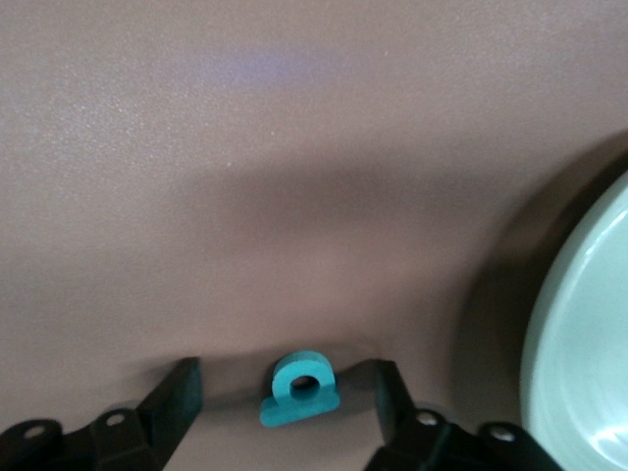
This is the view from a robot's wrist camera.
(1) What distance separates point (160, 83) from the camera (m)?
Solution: 0.127 m
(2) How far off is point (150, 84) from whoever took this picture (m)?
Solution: 0.127 m
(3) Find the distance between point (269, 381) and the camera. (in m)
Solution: 0.150 m
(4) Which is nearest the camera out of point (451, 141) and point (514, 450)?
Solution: Point (514, 450)
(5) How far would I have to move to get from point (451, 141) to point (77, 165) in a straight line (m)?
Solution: 0.132 m
